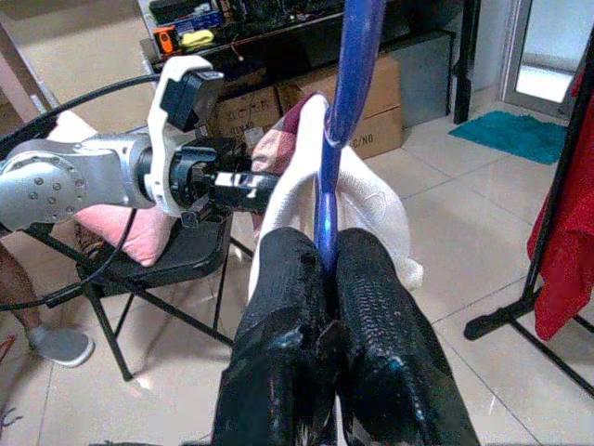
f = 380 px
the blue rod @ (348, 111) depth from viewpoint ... 2.8 inches
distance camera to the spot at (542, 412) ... 31.9 inches
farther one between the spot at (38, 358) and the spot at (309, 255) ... the spot at (38, 358)
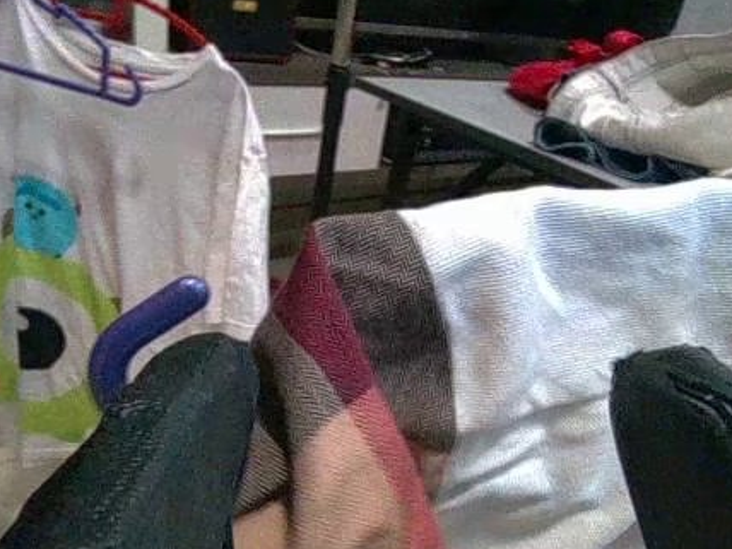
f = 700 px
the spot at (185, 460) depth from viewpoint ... 2.8 inches
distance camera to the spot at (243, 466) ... 3.8 inches
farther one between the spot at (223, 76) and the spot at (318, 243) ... the spot at (223, 76)
